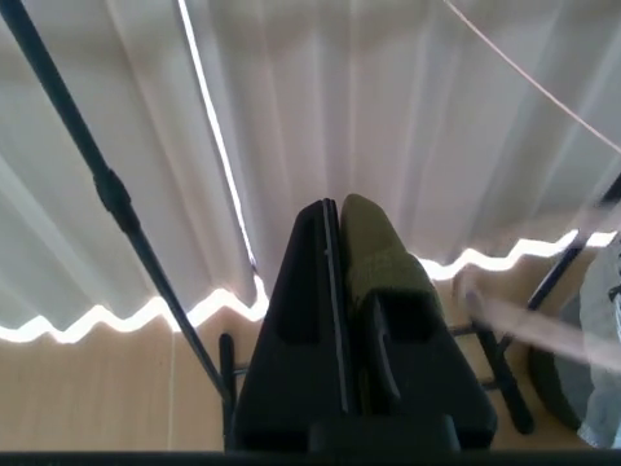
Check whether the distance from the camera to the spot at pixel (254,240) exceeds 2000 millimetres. no
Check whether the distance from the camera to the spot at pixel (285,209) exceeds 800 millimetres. yes
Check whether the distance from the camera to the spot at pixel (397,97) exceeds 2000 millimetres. no
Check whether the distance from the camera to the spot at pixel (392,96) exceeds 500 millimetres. yes
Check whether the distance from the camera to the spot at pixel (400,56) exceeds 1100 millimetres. no
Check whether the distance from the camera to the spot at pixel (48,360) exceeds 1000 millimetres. yes
